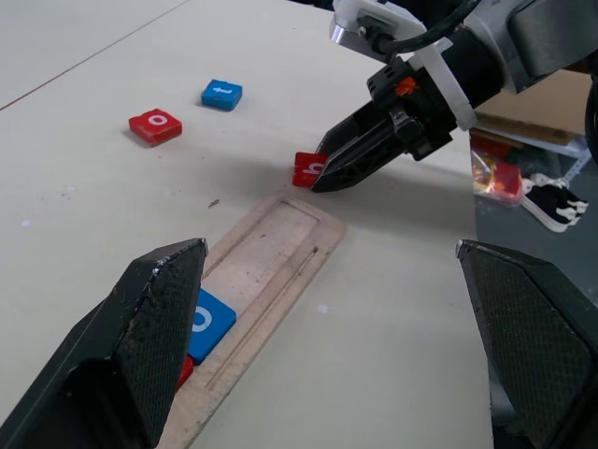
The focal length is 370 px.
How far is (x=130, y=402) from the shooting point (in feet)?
0.203

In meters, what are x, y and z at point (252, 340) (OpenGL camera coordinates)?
(-0.024, -0.059, -0.191)

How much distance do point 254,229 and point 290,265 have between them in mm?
36

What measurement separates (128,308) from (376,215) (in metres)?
0.220

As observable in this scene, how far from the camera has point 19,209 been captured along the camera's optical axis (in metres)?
0.229

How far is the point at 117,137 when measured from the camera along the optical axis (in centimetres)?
28.9

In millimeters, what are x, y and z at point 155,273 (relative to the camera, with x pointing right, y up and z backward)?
(-28, -9, -72)

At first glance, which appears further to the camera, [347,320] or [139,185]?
[139,185]

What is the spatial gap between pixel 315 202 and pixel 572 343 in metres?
0.213

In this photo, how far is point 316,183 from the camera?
26.8 centimetres

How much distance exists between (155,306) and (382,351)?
15.5 cm

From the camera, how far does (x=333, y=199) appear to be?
272mm

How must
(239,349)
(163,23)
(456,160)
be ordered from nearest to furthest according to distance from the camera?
(239,349)
(456,160)
(163,23)

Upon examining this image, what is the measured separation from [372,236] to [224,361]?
0.127 m

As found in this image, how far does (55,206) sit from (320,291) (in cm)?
17.8

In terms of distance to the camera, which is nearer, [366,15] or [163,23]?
[366,15]

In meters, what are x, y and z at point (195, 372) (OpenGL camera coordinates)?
(-0.050, -0.070, -0.176)

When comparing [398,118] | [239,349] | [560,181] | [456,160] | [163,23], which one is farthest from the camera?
[560,181]

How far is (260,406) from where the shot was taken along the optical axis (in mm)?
171

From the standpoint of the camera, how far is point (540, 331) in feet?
0.223

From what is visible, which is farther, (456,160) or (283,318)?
(456,160)

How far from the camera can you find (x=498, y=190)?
3.948ft

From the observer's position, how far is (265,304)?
0.206m
